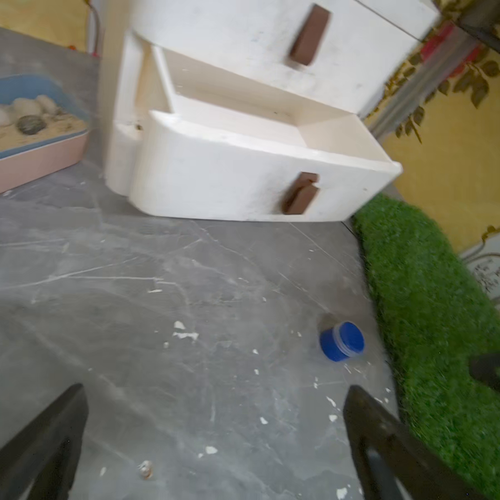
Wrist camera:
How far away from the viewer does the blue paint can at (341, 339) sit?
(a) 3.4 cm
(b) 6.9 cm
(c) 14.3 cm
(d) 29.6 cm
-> d
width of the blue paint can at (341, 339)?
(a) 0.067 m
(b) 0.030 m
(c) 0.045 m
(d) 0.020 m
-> c
